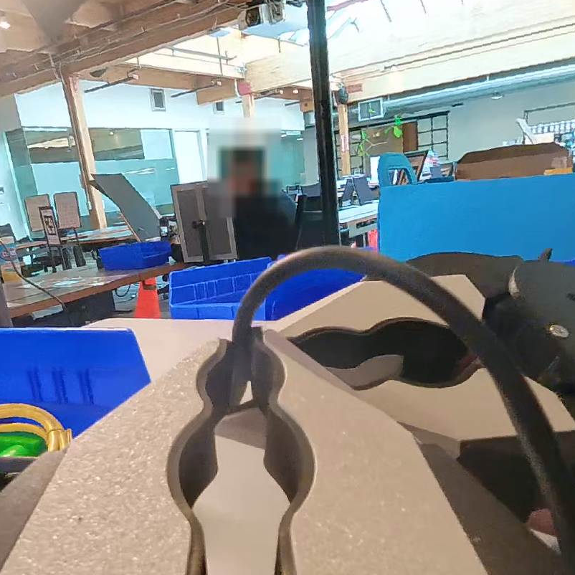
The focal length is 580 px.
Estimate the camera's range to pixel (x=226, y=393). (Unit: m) The camera is 0.124 metres from pixel (x=226, y=393).
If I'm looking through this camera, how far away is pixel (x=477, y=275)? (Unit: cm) Approximately 21.6 centimetres.
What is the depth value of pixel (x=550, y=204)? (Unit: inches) Depth: 33.8 inches.
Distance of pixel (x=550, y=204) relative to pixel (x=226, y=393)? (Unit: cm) It's about 82.8 centimetres.
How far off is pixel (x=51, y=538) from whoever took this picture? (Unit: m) 0.071 metres or so.
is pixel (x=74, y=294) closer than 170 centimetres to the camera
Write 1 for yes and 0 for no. 0
